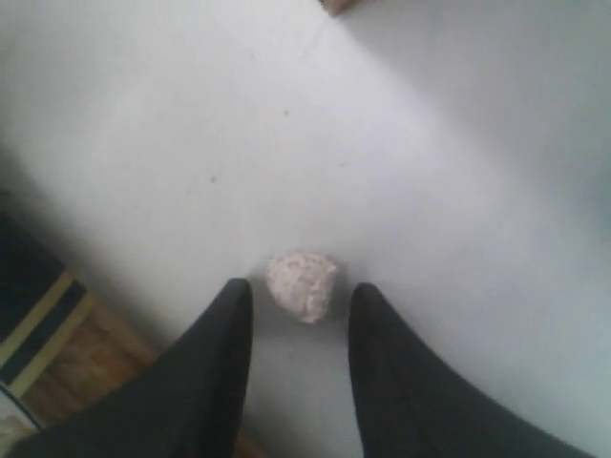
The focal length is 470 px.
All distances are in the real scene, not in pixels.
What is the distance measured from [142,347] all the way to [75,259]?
0.029 meters

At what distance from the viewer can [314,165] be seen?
0.115 meters

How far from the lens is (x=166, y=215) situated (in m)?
0.119

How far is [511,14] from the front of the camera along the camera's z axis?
0.106 metres

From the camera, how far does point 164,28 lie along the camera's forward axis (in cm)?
11.1

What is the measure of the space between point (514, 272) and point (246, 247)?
0.066m

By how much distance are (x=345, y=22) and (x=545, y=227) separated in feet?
0.223

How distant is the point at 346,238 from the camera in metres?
0.117

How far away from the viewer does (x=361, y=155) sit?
0.113 meters

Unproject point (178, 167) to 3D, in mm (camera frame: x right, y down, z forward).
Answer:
(-31, -10, 117)

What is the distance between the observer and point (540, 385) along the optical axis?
0.396ft

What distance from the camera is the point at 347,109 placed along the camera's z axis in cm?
11.2

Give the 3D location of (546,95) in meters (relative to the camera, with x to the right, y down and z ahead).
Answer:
(0.055, -0.025, 0.108)

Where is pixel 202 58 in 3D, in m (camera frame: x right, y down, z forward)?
(-0.024, -0.035, 0.112)

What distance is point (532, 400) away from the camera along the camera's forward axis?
0.398 ft

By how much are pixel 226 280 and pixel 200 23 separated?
6.3cm
